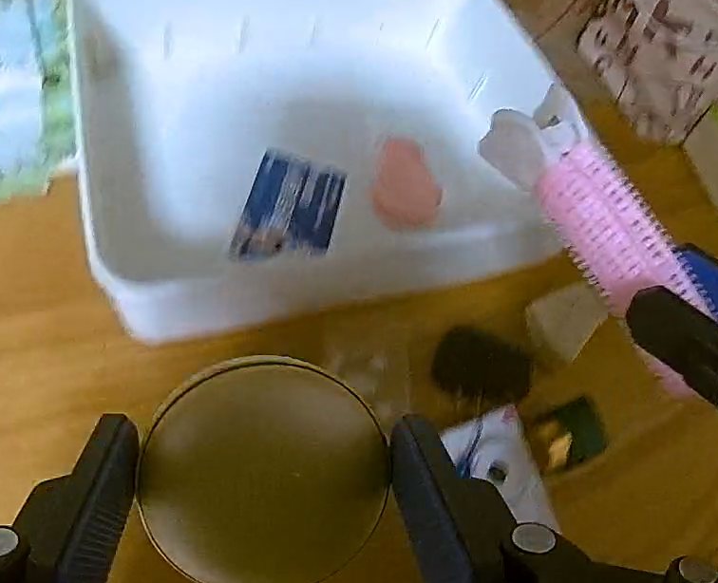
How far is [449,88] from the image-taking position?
1.539ft

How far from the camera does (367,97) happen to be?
43.7 centimetres

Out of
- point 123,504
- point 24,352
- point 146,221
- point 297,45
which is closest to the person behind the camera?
point 123,504

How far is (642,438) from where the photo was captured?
373 millimetres

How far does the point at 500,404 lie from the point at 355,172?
183 millimetres

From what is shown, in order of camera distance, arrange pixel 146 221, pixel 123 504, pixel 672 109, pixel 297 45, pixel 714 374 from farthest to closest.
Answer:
pixel 672 109
pixel 297 45
pixel 146 221
pixel 714 374
pixel 123 504

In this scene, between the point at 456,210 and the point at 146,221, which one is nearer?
the point at 146,221

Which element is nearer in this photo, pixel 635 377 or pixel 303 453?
pixel 303 453

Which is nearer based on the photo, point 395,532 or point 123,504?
point 123,504

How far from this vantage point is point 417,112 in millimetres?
446

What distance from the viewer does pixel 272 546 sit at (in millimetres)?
110

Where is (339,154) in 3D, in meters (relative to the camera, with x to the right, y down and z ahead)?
(-0.012, -0.096, 0.404)

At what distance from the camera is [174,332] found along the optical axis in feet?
0.974

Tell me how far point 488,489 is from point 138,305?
0.198m

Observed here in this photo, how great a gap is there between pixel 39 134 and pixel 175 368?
0.196 meters

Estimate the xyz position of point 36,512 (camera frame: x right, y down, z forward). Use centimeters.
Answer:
(-5.1, 3.7, 7.9)

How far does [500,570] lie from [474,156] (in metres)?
0.399

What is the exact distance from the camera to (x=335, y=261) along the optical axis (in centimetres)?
26.8

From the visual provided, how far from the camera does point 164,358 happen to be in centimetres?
30.8

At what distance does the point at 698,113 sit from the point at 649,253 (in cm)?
46.3

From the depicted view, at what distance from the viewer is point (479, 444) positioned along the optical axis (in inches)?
12.25

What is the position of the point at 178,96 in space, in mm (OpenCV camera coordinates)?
(-127, -142, 390)

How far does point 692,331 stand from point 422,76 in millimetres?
381
